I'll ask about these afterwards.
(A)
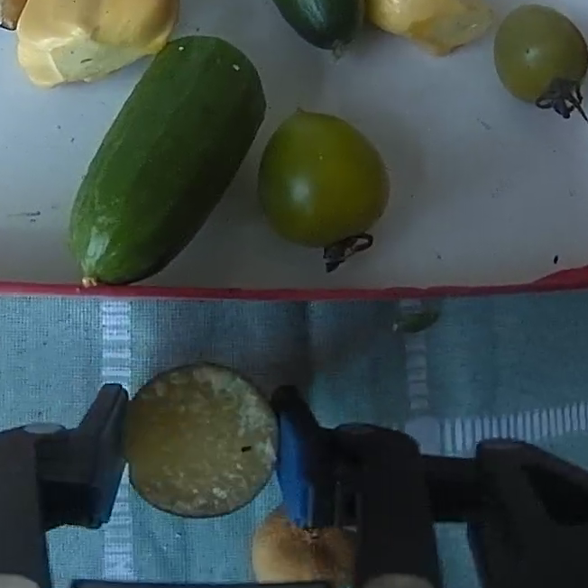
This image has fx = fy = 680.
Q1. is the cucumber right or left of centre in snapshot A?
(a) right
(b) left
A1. (b) left

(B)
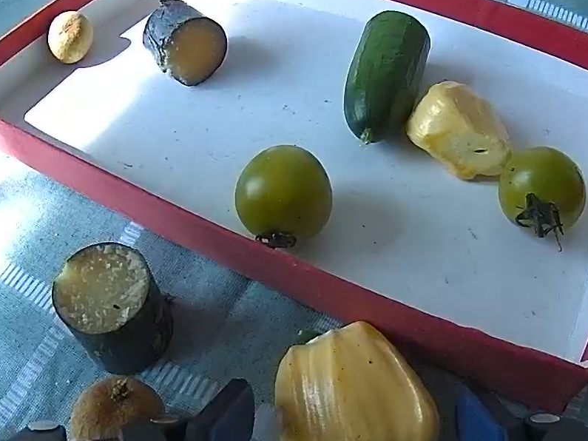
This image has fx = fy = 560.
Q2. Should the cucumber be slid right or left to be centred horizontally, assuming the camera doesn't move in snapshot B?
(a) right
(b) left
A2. (b) left

